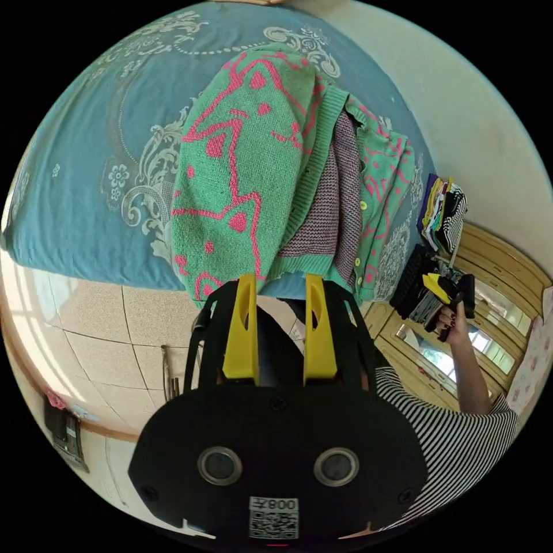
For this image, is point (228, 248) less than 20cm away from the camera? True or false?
False
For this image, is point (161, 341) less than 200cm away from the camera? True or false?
True
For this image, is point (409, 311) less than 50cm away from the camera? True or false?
False
